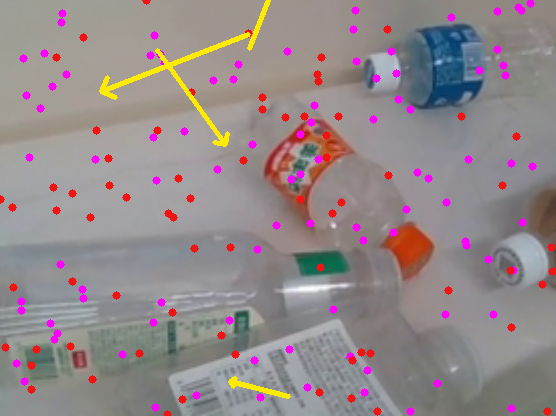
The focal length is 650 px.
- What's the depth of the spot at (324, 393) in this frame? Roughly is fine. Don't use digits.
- Twenty-seven centimetres
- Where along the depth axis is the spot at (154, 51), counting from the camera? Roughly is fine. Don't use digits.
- Forty-nine centimetres
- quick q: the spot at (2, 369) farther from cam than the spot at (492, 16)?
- No
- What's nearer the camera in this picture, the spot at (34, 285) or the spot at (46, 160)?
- The spot at (34, 285)
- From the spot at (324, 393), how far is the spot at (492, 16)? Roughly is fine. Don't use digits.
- Forty-five centimetres
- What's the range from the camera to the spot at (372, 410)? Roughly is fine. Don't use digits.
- Twenty-seven centimetres
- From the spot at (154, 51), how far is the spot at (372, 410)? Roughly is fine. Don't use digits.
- Thirty-three centimetres
